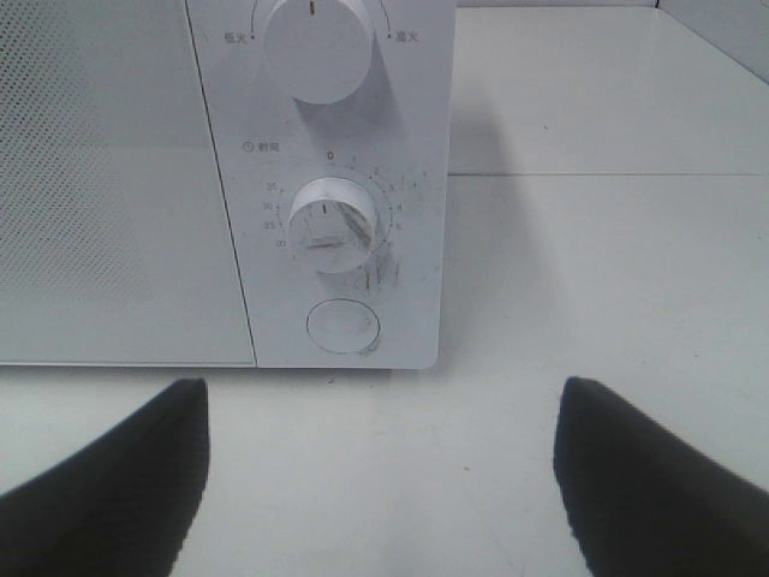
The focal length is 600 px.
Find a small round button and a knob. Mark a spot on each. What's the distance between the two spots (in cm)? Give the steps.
Small round button: at (343, 327), depth ≈ 29.2 cm
Knob: at (319, 41), depth ≈ 19.8 cm
Difference in the image plane ≈ 10.4 cm
Depth difference = 29.2 - 19.8 = 9.4 cm
Straight-line distance = √(difference in the image plane² + depth difference²) = √(10.4² + 9.4²) = 14.0 cm
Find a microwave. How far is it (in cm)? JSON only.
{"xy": [225, 167], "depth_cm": 24.5}
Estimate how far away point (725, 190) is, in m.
0.498
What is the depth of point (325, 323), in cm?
29.2
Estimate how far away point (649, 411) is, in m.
0.307
